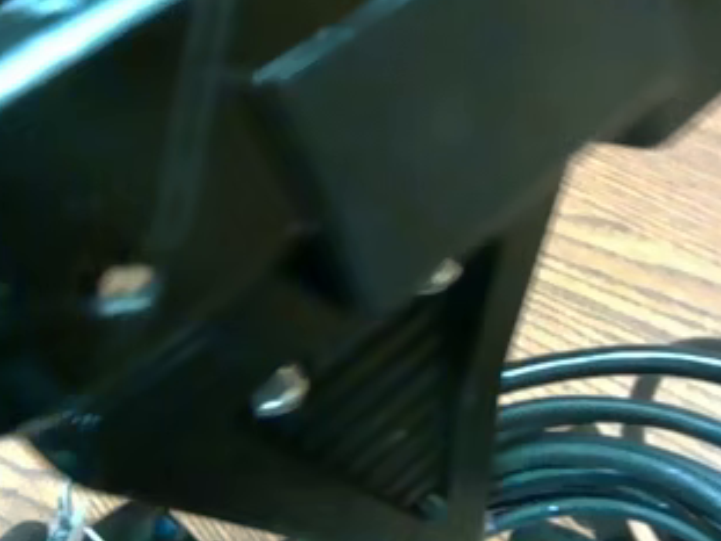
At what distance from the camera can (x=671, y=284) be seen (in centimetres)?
36.1

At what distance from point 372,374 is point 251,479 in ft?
0.062

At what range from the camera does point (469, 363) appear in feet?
0.314

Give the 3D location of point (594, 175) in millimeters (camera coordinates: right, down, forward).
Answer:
(126, -51, 422)

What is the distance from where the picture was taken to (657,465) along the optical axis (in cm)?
13.1

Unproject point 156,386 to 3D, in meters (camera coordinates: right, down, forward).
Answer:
(-0.018, 0.010, 0.065)

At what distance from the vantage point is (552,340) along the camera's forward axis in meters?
0.347

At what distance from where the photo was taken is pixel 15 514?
0.320 metres

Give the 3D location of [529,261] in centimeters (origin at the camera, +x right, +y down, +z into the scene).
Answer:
(1.9, -0.1, 8.9)

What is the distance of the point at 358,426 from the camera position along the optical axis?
9.1 centimetres

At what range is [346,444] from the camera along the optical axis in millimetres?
91

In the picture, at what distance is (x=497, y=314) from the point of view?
0.302 feet

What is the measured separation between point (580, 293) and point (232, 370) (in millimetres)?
317

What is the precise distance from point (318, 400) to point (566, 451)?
0.065 metres

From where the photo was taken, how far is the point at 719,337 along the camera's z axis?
0.336 meters

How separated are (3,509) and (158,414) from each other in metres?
0.307

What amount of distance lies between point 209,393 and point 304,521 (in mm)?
30
